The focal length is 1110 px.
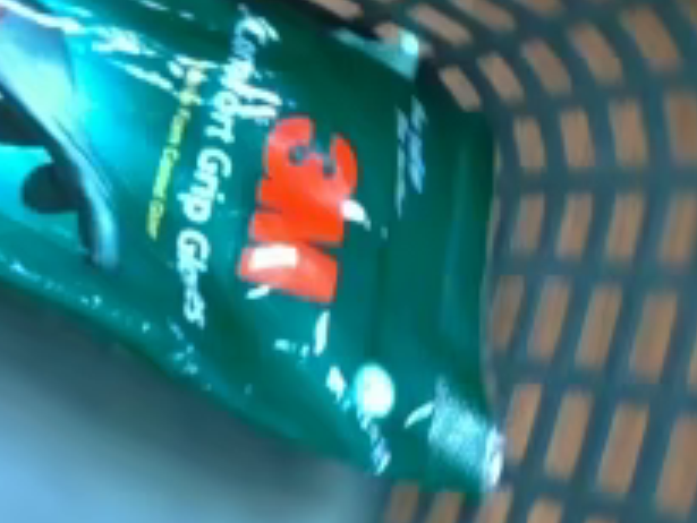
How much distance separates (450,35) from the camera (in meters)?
0.37

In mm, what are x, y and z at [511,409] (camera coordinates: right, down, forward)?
(55, 49, 365)

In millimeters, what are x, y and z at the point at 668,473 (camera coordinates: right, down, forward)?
(90, 59, 305)

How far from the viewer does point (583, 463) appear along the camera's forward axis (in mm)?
331

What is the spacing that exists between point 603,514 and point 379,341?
0.273 ft

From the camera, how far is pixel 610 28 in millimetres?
323

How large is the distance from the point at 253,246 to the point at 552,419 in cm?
10.9

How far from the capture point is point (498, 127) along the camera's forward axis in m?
0.39

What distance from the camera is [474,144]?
387 mm

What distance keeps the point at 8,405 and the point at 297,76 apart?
0.14 m

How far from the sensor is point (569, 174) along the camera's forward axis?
1.203 feet

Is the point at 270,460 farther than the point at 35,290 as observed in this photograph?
Yes

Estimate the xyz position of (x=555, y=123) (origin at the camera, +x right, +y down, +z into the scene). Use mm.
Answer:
(70, -46, 367)

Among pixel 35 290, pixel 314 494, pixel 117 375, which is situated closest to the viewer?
pixel 35 290

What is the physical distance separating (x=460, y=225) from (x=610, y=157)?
0.180ft

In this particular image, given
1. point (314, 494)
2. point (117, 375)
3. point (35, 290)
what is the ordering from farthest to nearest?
point (314, 494) → point (117, 375) → point (35, 290)

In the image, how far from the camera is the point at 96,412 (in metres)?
0.36

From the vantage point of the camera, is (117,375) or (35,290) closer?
(35,290)

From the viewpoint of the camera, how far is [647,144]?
336 millimetres

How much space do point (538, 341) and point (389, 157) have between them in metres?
0.08

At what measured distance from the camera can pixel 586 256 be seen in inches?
13.99

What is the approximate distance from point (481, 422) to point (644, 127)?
4.11 inches
